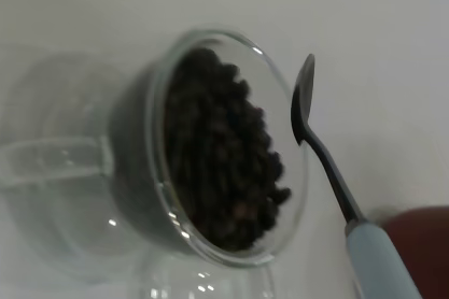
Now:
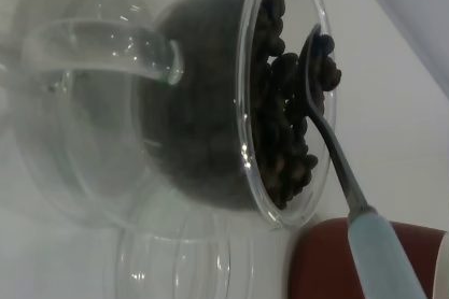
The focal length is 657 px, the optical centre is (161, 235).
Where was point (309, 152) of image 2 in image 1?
[278, 189]
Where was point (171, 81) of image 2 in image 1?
[107, 171]
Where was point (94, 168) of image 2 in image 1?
[99, 234]
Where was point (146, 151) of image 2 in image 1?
[120, 220]
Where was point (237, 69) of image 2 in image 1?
[148, 154]
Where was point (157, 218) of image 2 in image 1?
[179, 261]
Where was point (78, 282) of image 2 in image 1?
out of view
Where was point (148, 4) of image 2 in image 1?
hidden
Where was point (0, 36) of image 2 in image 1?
out of view
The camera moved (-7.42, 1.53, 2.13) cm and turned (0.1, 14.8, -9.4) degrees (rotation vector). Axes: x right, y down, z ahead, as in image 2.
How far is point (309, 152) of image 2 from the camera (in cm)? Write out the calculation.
Match in image 1: (278, 189)
Lens distortion: small
With the camera's turn undone = (278, 189) rotated by (-0.1, -14.8, 9.4) degrees = (113, 196)
Parallax in x = 113 - 309 = -196 px
Pixels from centre = 113 - 161 = -48 px
Depth = (focal length * move right - pixels from centre * move ahead) / parallax = (657 * (-7.42) - (-48) * 2.13) / (-196) = (-4874.94 - (-102.24)) / (-196) = -4772.7 / (-196) = 24.4 cm
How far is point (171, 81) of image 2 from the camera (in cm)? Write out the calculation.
Match in image 1: (107, 171)
Lens distortion: small
With the camera's turn undone = (107, 171) rotated by (-0.1, -14.8, 9.4) degrees = (-59, 146)
Parallax in x = -59 - 171 = -230 px
Pixels from centre = -59 - 161 = -220 px
Depth = (focal length * move right - pixels from centre * move ahead) / parallax = (657 * (-7.42) - (-220) * 2.13) / (-230) = (-4874.94 - (-468.6)) / (-230) = -4406.34 / (-230) = 19.2 cm
